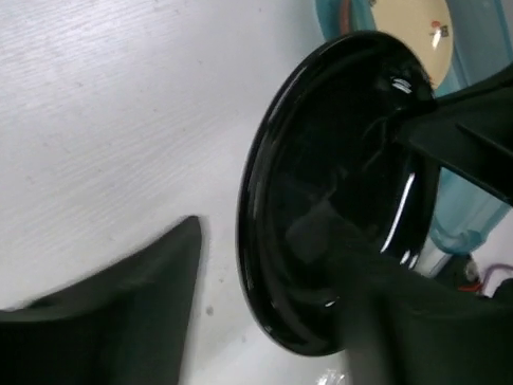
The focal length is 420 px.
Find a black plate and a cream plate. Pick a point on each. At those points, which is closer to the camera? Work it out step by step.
Black plate: pixel (325, 152), depth ≈ 20.4 cm
Cream plate: pixel (409, 8), depth ≈ 46.1 cm
Compare the depths: 20.4 < 46.1
Closer: black plate
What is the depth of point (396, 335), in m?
0.07
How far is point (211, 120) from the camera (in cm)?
35.6
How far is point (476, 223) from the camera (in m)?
0.47
